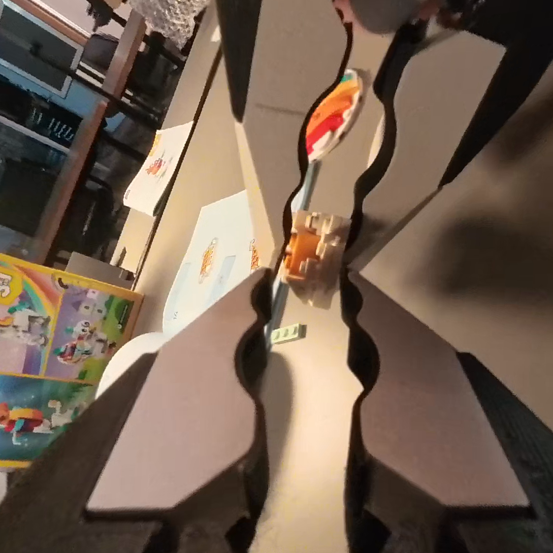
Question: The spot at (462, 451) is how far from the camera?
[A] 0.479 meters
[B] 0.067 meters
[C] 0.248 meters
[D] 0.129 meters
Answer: B

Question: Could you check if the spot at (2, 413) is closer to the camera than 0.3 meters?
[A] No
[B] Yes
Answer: A

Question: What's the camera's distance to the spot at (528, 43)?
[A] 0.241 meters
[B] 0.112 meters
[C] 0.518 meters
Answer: B

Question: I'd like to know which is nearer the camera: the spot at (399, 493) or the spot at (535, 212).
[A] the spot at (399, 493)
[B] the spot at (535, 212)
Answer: A

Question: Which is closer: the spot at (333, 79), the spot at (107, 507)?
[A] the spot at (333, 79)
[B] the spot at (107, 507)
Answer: B

